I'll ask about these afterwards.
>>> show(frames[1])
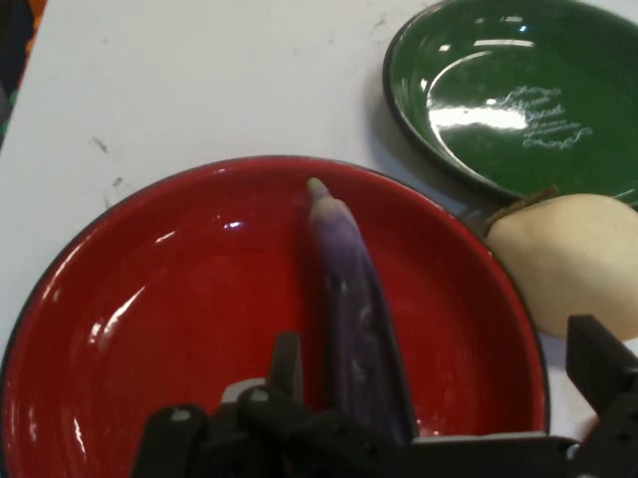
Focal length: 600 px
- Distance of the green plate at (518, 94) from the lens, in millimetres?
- The estimated depth of the green plate at (518, 94) from the camera is 445 millimetres.
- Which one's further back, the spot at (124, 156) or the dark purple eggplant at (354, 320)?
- Of the spot at (124, 156) and the dark purple eggplant at (354, 320), the one sitting further away is the spot at (124, 156).
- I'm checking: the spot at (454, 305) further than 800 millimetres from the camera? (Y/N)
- N.
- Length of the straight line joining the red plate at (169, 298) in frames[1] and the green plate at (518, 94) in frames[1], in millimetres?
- The distance separating the red plate at (169, 298) in frames[1] and the green plate at (518, 94) in frames[1] is roughly 291 millimetres.
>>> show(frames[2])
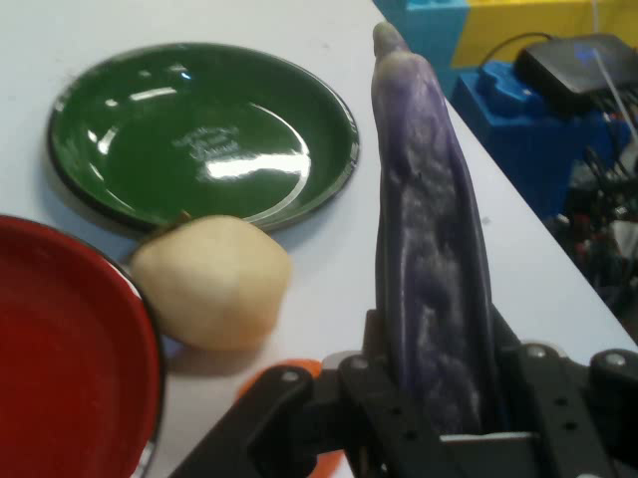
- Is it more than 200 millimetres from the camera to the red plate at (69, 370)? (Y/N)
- Y.
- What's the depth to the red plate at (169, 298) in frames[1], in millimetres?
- The distance between the lens and the red plate at (169, 298) in frames[1] is 326 millimetres.
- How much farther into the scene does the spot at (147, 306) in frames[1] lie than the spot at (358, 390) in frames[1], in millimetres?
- The additional distance from the camera to the spot at (147, 306) in frames[1], beyond the spot at (358, 390) in frames[1], is 56 millimetres.
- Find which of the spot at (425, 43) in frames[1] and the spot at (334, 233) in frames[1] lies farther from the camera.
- Between the spot at (334, 233) in frames[1] and the spot at (425, 43) in frames[1], the one that lies farther from the camera is the spot at (425, 43) in frames[1].
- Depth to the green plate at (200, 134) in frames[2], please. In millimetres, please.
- The photo places the green plate at (200, 134) in frames[2] at a depth of 482 millimetres.
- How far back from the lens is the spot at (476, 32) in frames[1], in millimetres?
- The spot at (476, 32) in frames[1] lies at roughly 467 millimetres from the camera.
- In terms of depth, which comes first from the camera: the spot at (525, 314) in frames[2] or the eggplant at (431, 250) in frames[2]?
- Between the eggplant at (431, 250) in frames[2] and the spot at (525, 314) in frames[2], the nearer to the camera turns out to be the eggplant at (431, 250) in frames[2].
